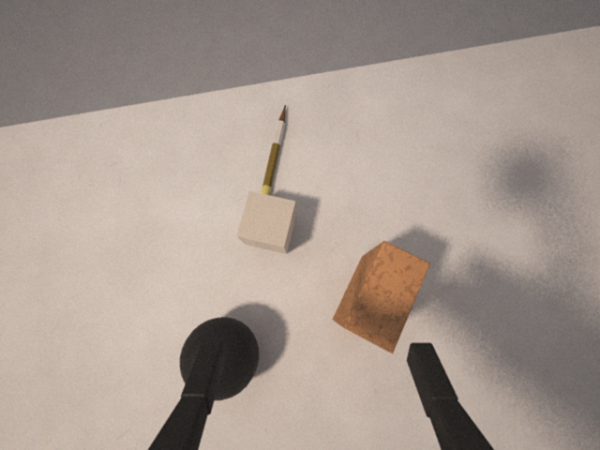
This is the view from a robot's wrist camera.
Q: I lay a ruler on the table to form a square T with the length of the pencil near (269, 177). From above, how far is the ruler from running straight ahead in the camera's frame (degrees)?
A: 79
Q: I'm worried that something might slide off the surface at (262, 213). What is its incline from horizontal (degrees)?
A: 0
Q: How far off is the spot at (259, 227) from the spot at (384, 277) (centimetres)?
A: 10
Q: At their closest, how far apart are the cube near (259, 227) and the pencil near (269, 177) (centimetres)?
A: 1
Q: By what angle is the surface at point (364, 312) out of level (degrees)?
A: 0
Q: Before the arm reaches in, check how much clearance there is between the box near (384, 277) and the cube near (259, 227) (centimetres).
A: 6
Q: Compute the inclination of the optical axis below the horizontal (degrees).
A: 76
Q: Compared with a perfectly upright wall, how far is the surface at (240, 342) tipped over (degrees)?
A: 39
